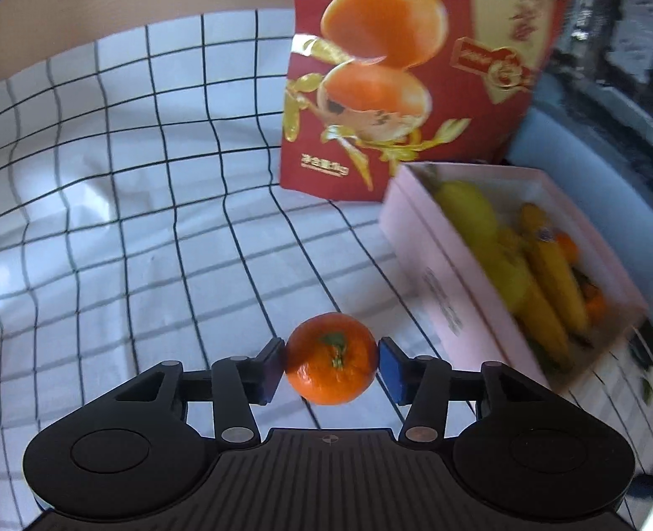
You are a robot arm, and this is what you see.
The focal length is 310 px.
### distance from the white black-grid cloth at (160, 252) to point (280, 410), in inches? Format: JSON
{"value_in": 6.0}

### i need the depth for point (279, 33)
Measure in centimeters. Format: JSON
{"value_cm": 22.4}

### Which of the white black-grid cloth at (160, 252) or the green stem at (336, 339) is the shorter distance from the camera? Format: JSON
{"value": "green stem"}

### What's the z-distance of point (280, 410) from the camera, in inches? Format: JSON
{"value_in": 6.4}

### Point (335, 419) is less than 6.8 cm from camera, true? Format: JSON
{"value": false}

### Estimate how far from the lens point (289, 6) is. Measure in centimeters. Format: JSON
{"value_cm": 20.7}

